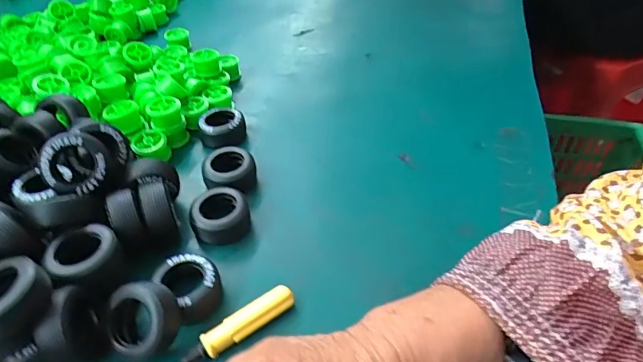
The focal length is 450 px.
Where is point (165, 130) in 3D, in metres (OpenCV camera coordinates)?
(-0.157, -0.051, 0.451)

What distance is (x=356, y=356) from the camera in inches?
9.04

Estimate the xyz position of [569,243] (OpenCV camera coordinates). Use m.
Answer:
(0.140, 0.035, 0.252)

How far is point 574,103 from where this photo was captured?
1.040 meters

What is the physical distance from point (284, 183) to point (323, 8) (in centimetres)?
41.1

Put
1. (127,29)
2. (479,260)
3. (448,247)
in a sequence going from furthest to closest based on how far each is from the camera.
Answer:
(127,29), (448,247), (479,260)

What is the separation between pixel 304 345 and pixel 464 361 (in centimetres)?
8.6

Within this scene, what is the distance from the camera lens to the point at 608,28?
3.060ft

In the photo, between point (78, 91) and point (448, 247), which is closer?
point (448, 247)

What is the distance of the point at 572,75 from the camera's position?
1.003 meters

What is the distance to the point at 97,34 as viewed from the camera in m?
0.637

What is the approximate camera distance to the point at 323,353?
23.0 centimetres

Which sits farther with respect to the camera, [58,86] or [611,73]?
[611,73]

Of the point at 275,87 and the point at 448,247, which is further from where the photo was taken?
the point at 275,87

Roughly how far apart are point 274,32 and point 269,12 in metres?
0.074

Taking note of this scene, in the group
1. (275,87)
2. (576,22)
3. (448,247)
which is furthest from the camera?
(576,22)

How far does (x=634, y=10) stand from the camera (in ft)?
2.947

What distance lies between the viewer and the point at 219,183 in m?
0.399

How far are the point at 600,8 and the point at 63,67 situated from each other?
98.4cm

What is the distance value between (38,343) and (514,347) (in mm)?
274

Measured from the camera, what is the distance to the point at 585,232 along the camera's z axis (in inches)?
10.13

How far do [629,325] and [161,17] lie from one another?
707 mm

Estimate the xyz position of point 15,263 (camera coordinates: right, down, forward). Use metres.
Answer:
(-0.188, 0.050, 0.274)
